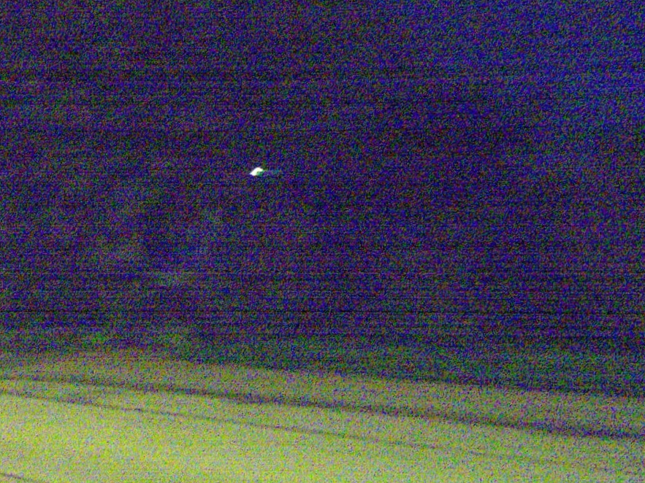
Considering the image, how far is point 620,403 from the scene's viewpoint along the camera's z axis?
27.0ft

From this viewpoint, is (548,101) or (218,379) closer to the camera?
(218,379)

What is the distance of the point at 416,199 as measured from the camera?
18342mm

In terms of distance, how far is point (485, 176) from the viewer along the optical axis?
2195 centimetres

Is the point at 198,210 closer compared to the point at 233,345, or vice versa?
the point at 233,345

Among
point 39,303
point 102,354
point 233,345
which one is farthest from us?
point 39,303

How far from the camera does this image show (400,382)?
30.7ft

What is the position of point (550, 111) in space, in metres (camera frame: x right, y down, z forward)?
(6.40, -3.66, 23.27)

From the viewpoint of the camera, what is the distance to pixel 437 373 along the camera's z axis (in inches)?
372

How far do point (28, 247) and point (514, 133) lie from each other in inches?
648

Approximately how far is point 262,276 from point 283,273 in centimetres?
34

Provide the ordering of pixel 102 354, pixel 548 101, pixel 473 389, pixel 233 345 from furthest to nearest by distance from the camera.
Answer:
pixel 548 101 → pixel 102 354 → pixel 233 345 → pixel 473 389

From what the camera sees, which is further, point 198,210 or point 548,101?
point 548,101

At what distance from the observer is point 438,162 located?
22098mm

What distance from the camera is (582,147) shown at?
21.8 meters

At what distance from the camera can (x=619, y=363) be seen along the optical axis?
8.92 meters

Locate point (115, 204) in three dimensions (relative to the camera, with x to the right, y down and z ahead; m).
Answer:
(-3.62, -0.64, 12.40)

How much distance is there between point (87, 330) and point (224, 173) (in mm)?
4094

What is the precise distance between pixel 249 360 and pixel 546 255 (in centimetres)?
766

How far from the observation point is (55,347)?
483 inches

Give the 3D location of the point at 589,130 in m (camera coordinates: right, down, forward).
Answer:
(7.04, -2.91, 22.00)

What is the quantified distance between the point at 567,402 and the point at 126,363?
6428 millimetres

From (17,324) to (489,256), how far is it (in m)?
10.0
